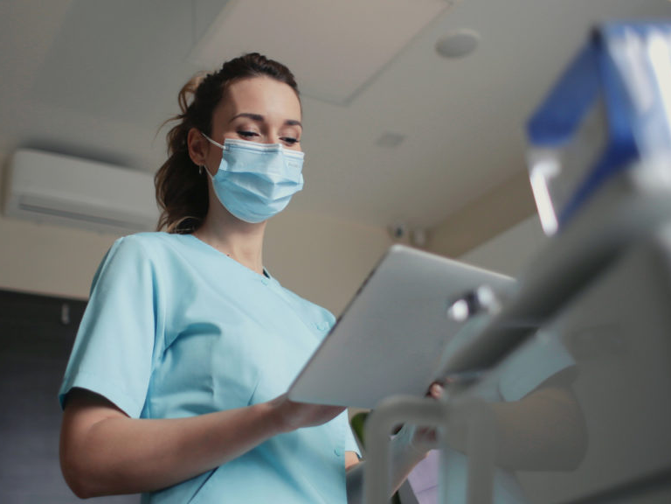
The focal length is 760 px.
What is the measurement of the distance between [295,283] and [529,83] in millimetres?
1693

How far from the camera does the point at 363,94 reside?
3.29 metres

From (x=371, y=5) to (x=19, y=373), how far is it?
2178 mm

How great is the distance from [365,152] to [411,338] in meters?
3.14

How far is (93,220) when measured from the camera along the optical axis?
3581 mm

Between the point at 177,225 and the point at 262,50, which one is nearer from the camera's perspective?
the point at 177,225

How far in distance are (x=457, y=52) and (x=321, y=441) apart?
7.76 ft

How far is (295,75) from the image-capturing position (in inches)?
111

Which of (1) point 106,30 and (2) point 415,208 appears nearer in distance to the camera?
(1) point 106,30

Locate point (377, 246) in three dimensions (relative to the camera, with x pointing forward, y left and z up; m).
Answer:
(4.70, -0.26, 0.04)

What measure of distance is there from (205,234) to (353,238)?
3.34m

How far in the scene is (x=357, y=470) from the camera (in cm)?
107

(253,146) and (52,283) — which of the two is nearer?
(253,146)

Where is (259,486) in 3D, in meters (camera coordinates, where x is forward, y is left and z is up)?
(0.91, 0.09, -0.28)

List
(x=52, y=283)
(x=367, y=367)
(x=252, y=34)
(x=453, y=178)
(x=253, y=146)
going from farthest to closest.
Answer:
(x=453, y=178) > (x=52, y=283) > (x=252, y=34) > (x=253, y=146) > (x=367, y=367)

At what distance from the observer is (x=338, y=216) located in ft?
14.9

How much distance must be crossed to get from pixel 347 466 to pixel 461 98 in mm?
2500

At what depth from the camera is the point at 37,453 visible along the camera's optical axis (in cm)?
322

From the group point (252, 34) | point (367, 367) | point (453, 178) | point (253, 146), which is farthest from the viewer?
point (453, 178)

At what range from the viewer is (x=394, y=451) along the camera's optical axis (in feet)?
3.06

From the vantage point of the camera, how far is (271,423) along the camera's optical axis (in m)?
0.77

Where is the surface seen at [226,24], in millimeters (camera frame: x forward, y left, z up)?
(2489, 359, 748)

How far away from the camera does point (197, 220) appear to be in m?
1.41
